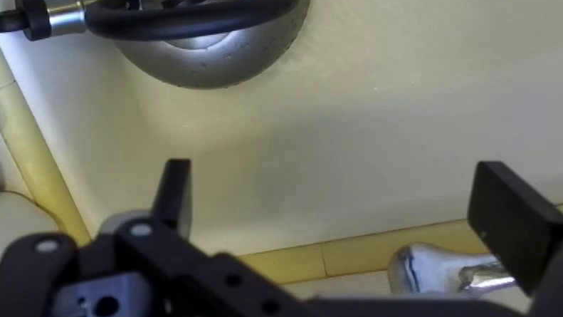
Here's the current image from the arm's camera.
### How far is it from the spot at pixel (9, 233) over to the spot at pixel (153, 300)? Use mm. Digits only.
310

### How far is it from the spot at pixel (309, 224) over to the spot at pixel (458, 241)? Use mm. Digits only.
113

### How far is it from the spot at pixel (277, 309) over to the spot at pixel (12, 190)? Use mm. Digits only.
384

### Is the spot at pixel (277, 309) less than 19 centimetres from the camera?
Yep

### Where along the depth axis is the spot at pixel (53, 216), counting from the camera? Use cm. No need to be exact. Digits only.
42

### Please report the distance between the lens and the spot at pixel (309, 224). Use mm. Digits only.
439

